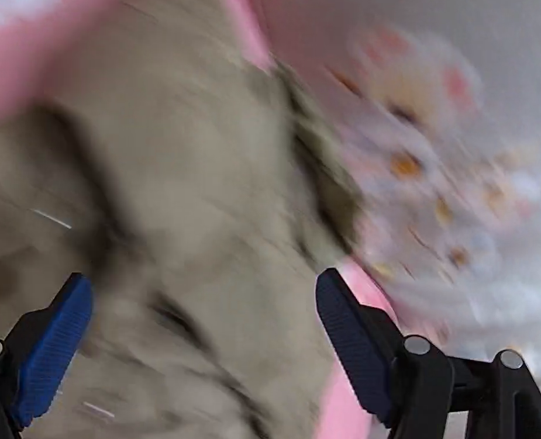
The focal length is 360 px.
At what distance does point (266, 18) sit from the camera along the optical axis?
1.657 ft

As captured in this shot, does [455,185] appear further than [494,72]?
Yes

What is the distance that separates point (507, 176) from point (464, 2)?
0.357 meters

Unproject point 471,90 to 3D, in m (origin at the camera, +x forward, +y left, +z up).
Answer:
(0.483, -0.328, 0.187)

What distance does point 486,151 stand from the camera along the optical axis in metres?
0.566

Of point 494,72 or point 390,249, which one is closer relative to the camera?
point 494,72

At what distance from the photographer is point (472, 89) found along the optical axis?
0.479m

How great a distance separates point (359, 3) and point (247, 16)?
171 mm

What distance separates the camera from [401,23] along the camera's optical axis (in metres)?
0.440

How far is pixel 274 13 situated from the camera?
49.6 cm

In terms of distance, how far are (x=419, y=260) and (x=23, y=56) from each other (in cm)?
85.8

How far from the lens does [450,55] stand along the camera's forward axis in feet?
1.479

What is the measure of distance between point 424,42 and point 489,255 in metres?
0.552

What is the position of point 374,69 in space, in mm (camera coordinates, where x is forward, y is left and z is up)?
(508, -169, 223)

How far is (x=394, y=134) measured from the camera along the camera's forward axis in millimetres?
590

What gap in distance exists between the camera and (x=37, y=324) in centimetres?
7.5

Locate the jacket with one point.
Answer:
(180, 206)
